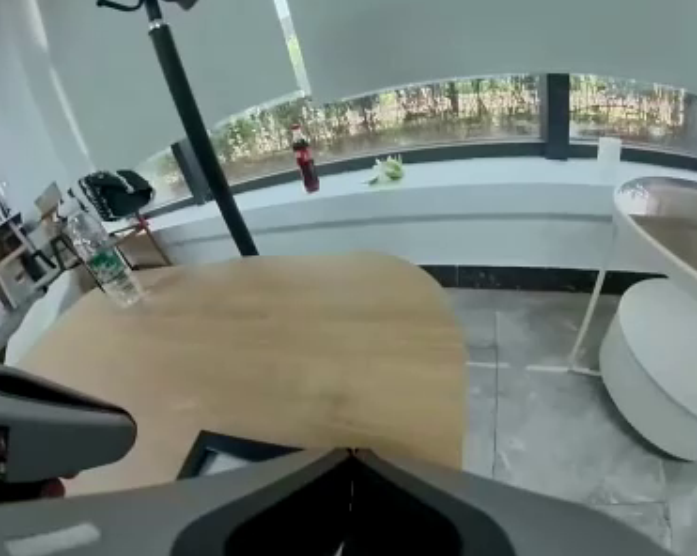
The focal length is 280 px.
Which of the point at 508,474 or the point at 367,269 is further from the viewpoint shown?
the point at 508,474

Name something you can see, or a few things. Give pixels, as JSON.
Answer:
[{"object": "white stool", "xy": [686, 363]}]

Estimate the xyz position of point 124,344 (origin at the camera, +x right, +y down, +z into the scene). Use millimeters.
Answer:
(-345, 94, 363)

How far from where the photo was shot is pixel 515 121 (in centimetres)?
87.0

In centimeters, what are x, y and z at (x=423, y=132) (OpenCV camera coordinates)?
(28.2, -56.1, 102.0)

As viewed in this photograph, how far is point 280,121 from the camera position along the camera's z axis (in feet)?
3.859

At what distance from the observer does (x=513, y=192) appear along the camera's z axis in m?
0.712

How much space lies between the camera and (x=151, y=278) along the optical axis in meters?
0.553

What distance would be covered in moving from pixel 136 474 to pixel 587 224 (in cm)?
105.7

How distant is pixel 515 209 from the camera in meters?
0.739

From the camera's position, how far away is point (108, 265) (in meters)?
0.426

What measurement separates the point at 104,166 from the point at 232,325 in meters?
2.073

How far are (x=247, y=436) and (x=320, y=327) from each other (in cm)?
12.8

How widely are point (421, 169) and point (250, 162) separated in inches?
34.40

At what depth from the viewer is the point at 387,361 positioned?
9.10 inches

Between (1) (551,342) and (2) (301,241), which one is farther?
(2) (301,241)

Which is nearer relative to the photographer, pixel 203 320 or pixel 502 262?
pixel 203 320

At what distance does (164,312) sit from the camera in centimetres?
40.8
